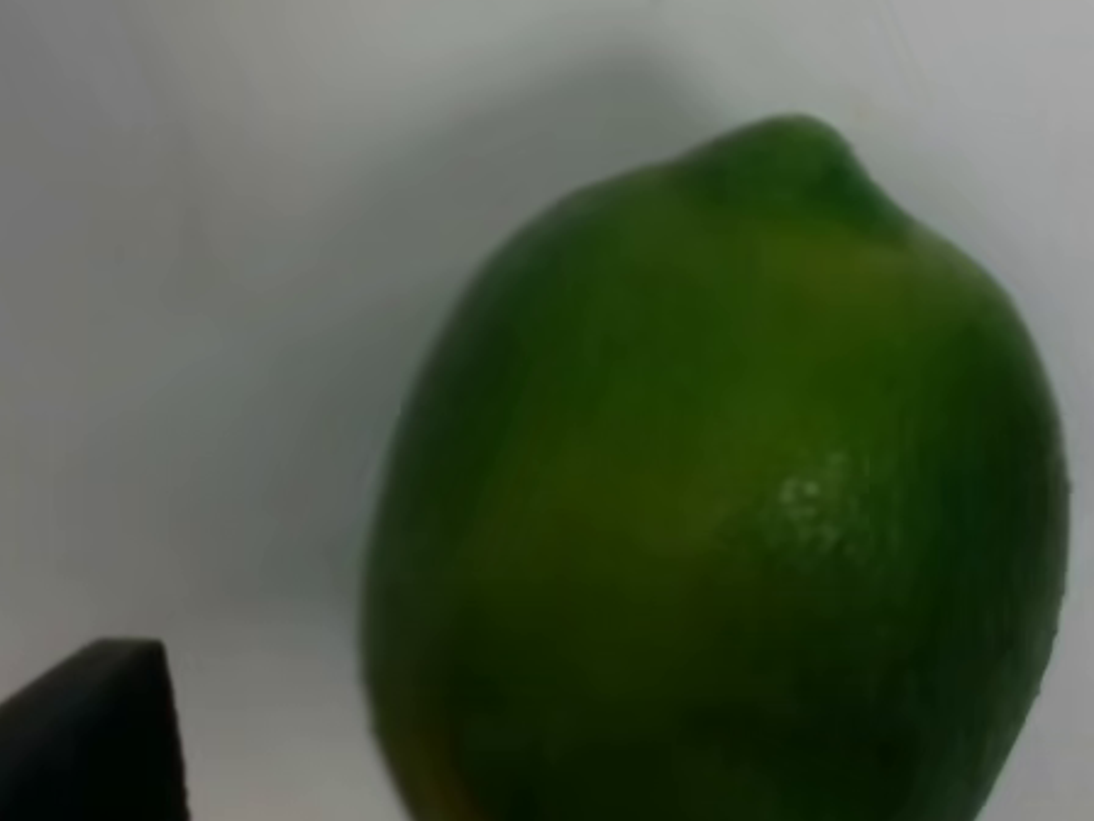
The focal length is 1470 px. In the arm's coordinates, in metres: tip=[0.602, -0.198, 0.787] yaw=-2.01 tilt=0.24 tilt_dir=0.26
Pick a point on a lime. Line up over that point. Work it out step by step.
Lime: at (721, 550)
Going straight down, the gripper lands at: (764, 763)
Offset right in the image ≈ -0.004 m
Offset up in the image ≈ 0.017 m
Image right, in the arm's axes = (cos(yaw), sin(yaw)) = (cos(-2.01), sin(-2.01)) = (-0.425, -0.905)
Image up, in the arm's axes = (-sin(yaw), cos(yaw)) = (0.905, -0.425)
Move = offset right × image right + offset up × image up = -0.004 × (-0.425, -0.905) + 0.017 × (0.905, -0.425) = (0.017, -0.004) m
Target = tip + move = (0.602, -0.198) + (0.017, -0.004) = (0.619, -0.202) m
Distance to move = √(0.017² + (-0.004)²) = 0.017 m
Lined up already (within 0.02 m)? 0.017 < 0.02, so yes
